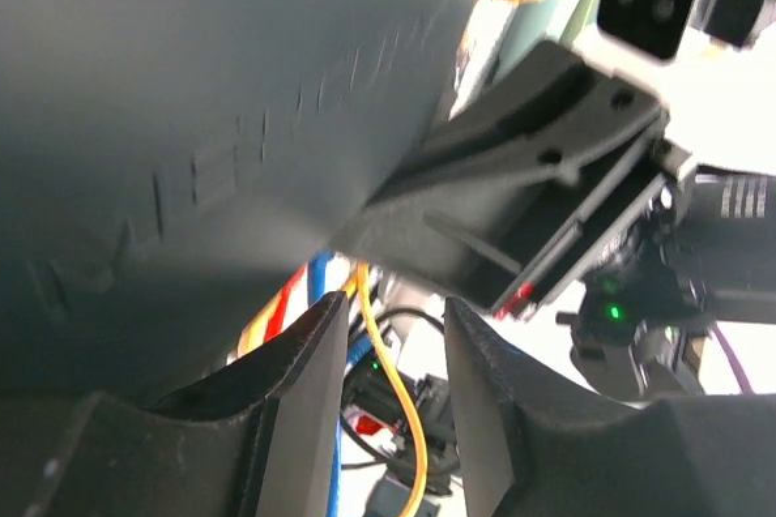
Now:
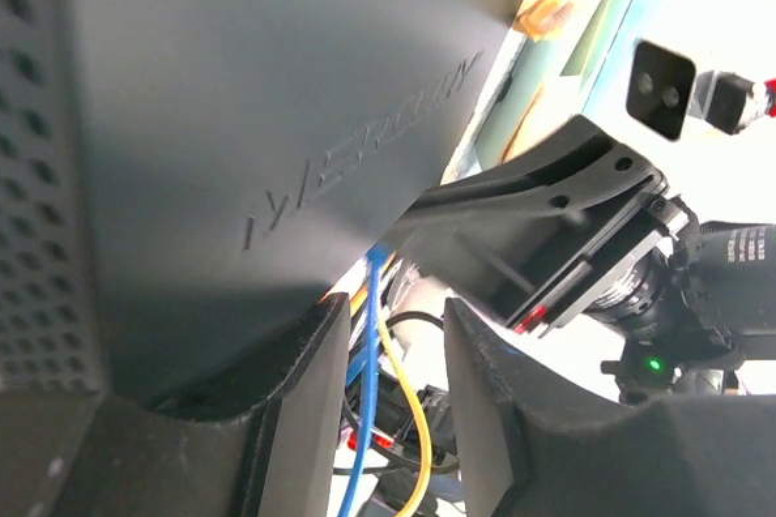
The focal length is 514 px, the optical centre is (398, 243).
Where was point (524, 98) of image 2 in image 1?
hidden
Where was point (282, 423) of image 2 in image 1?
on the gripper
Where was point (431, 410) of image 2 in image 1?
[429, 401]
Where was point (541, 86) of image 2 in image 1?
hidden
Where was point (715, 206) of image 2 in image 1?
hidden
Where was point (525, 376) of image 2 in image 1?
on the gripper
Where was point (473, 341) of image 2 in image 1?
on the gripper
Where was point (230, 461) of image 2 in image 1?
on the gripper
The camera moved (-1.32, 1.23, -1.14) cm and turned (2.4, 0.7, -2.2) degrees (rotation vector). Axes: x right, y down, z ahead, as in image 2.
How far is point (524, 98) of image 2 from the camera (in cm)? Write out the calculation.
Same point in image 1: hidden, so can't triangulate
Estimated depth ≈ 38.7 cm
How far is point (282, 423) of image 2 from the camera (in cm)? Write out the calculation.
Same point in image 1: it moves with the camera, so can't triangulate
Estimated depth ≈ 6.6 cm
